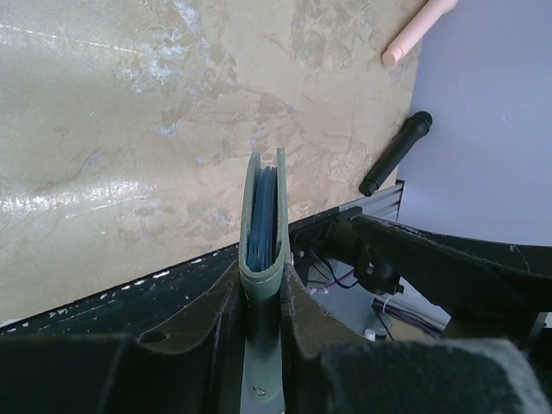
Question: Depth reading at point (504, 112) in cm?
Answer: Roughly 61.2 cm.

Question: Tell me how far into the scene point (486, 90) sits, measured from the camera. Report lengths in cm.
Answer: Its depth is about 62.2 cm.

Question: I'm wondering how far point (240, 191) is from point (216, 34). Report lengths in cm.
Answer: Around 16.7 cm.

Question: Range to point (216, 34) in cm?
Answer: Maybe 31.4 cm.

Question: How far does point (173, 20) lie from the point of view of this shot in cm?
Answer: 28.0 cm, roughly.

